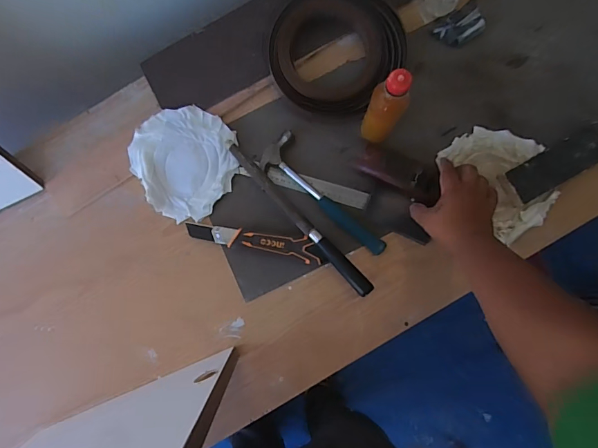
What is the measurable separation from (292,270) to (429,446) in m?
0.840

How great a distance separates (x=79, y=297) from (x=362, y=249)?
0.478m

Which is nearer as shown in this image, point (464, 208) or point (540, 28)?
point (464, 208)

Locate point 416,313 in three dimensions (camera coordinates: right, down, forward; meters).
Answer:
(0.180, 0.139, 0.622)

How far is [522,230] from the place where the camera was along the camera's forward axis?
25.05 inches

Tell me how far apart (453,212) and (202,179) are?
39.0 cm

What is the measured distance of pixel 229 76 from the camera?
2.262 ft

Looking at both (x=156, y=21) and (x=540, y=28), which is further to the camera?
(x=156, y=21)

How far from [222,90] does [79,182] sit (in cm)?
29.4

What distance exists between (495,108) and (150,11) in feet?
2.156

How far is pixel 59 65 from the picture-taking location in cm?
73.4

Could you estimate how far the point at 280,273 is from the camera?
63.9 centimetres

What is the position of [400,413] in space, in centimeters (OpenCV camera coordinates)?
(29.1, 55.0, 115.1)

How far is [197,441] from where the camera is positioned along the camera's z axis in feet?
1.147

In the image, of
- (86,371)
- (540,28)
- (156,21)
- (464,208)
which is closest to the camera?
(464,208)

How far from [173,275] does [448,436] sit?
3.207 ft

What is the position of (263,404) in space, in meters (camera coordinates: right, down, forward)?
(-0.057, 0.282, 0.608)

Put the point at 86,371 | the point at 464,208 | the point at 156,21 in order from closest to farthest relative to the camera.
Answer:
the point at 464,208 < the point at 86,371 < the point at 156,21

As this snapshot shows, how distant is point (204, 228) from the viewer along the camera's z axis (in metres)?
0.638

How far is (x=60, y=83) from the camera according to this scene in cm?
74.5

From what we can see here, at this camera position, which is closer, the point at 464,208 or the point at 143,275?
the point at 464,208

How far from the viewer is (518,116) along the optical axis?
67.6cm

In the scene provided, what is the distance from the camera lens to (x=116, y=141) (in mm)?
669
